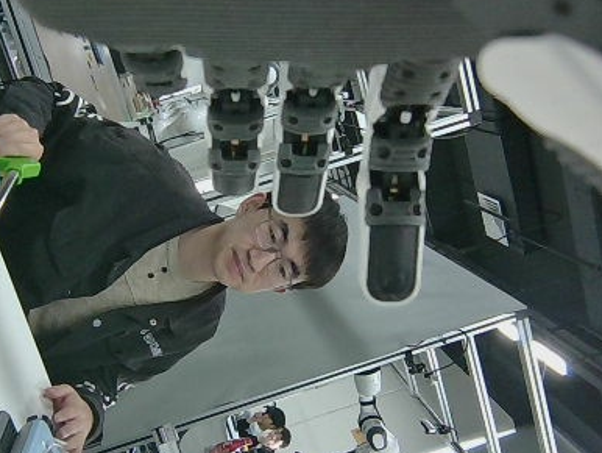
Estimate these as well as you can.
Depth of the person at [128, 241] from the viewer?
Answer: Measured from the camera, the person at [128, 241] is 138.6 cm away.
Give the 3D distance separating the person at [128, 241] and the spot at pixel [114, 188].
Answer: The distance from the person at [128, 241] to the spot at pixel [114, 188] is 11.0 cm.
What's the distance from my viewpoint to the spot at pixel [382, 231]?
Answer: The depth of the spot at pixel [382, 231] is 22.7 cm.
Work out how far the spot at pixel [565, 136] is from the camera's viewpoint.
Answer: The z-distance from the camera to the spot at pixel [565, 136] is 9.0 cm.
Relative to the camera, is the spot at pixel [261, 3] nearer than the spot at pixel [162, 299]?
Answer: Yes.
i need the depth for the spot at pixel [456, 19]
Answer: The distance from the camera to the spot at pixel [456, 19] is 9.0 cm.
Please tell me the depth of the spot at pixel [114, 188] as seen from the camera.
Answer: In this image, the depth of the spot at pixel [114, 188] is roughly 140.1 cm.
